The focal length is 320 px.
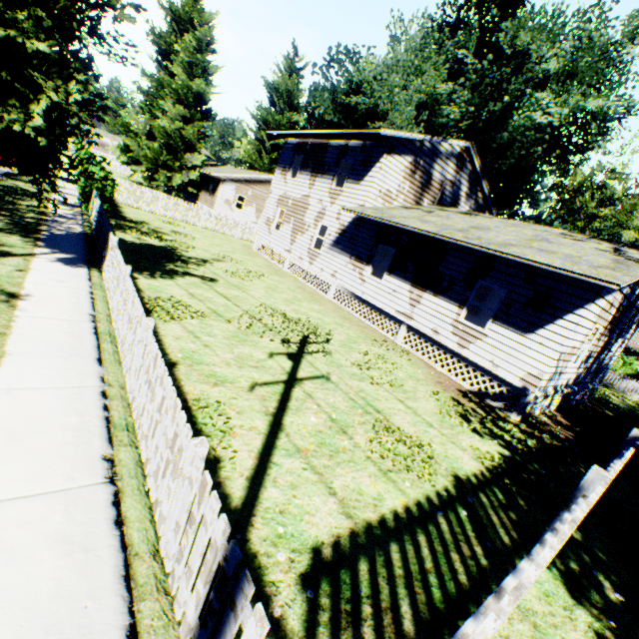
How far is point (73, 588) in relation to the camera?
2498 mm

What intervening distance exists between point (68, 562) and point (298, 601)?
204 cm

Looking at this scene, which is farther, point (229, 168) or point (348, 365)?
point (229, 168)

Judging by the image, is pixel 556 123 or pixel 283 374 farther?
pixel 556 123

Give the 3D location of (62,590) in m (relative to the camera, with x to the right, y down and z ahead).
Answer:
(-1.98, 2.09, 2.46)

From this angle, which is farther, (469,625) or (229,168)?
(229,168)

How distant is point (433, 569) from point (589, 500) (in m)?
2.06

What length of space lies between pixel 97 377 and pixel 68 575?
288 cm

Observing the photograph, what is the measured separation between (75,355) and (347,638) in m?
5.26

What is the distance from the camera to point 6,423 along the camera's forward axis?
359cm

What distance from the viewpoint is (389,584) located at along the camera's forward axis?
3.55 metres

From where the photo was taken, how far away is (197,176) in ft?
116

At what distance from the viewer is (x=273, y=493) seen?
4.13 meters

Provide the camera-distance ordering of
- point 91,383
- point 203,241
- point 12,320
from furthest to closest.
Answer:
point 203,241 > point 12,320 > point 91,383

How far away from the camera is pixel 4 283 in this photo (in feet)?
21.1

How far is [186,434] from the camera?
284cm

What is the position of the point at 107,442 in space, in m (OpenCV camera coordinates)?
(-2.55, 1.48, 3.83)

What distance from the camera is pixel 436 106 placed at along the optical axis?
28.8 m

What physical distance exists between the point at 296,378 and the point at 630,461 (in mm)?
11177

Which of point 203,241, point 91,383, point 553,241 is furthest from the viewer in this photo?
point 203,241

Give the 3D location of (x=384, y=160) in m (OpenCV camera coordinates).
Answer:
(3.12, -7.59, 15.23)

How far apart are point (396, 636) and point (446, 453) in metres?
4.01

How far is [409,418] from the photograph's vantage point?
7496 millimetres
